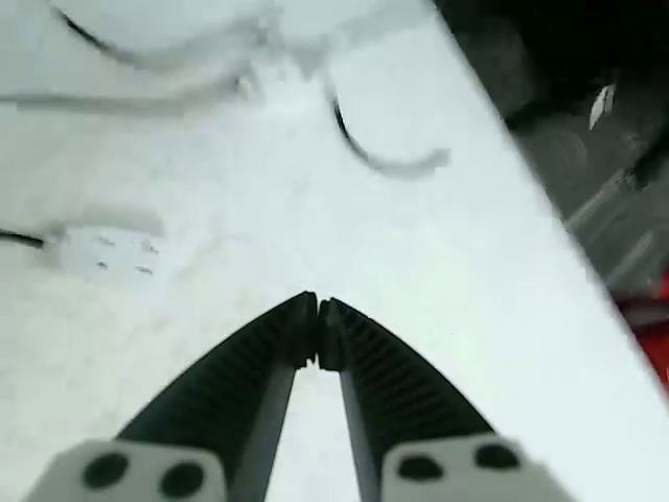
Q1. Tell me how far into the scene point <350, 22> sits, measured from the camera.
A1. 38.6 cm

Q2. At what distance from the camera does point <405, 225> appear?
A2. 37.9 cm

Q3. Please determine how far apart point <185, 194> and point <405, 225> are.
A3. 17.0 cm

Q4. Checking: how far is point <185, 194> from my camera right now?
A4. 30.9 cm

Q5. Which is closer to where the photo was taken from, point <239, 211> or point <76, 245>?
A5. point <76, 245>

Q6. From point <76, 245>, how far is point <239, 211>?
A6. 9.9 cm

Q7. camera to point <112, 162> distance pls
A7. 29.3 cm

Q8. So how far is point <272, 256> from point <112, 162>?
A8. 11.6 cm

